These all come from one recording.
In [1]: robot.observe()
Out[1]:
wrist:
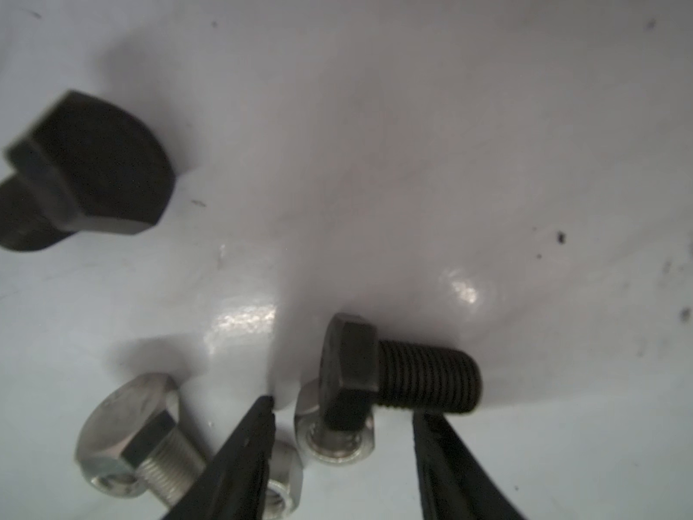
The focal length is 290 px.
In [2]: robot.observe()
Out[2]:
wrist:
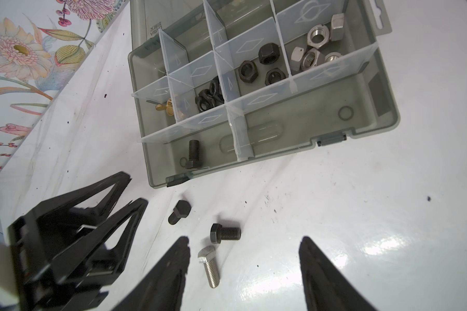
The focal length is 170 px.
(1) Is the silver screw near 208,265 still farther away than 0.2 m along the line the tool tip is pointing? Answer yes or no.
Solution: no
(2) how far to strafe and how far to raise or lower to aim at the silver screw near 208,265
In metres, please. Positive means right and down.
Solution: -0.052, 0.167
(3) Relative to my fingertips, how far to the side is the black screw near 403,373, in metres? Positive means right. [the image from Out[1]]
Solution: 0.014
